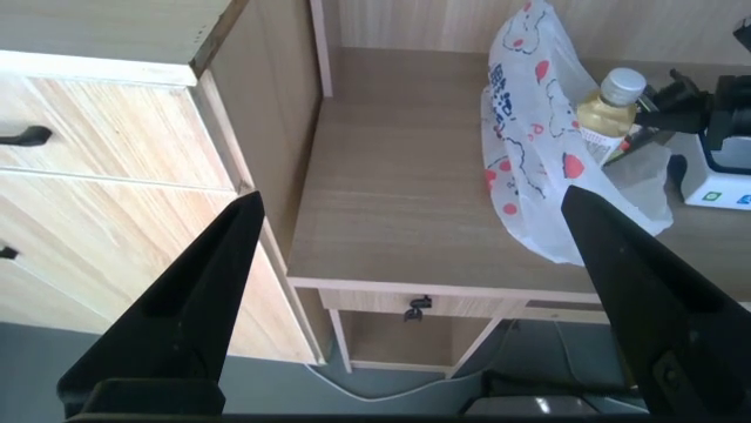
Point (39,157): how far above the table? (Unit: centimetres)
13.1cm
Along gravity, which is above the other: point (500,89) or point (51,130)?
point (51,130)
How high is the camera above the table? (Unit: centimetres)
43.8cm
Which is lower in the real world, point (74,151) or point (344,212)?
point (344,212)
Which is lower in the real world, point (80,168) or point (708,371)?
point (80,168)
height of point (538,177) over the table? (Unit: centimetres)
7.5cm
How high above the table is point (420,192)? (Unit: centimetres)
0.0cm
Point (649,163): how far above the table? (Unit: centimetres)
8.1cm
